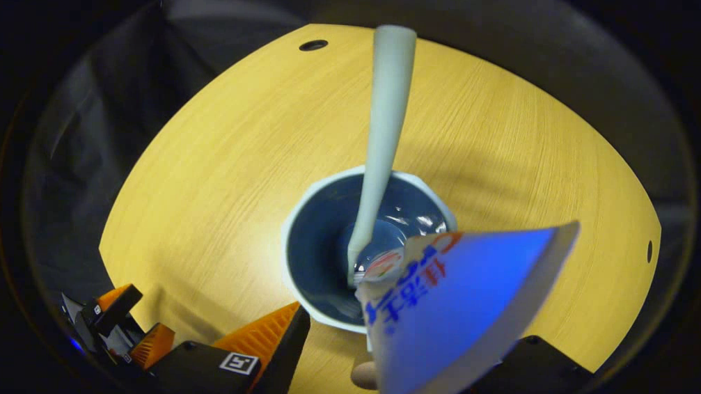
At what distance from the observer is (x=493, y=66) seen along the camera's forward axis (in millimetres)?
237

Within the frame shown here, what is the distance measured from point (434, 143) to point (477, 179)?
5.6cm

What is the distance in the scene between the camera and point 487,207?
0.171 meters

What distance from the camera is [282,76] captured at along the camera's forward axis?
263 millimetres

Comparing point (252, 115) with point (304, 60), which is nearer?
point (252, 115)

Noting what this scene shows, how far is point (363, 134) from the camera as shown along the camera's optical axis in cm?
21.0

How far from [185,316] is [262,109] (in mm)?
295

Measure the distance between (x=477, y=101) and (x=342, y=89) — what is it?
0.529ft

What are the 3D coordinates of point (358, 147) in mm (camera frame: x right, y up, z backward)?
(7, 53, -205)

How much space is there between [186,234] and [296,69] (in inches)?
11.05

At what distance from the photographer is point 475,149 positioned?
7.51 inches

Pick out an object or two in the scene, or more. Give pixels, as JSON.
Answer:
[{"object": "coaster", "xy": [365, 374]}]

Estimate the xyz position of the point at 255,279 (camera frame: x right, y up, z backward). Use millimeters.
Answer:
(-87, -82, -175)

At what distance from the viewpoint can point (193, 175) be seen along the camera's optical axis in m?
0.223

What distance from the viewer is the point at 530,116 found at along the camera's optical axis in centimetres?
19.9

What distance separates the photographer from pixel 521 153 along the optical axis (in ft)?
0.601

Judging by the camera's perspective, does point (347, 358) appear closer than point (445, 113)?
Yes

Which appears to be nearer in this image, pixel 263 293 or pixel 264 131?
pixel 263 293
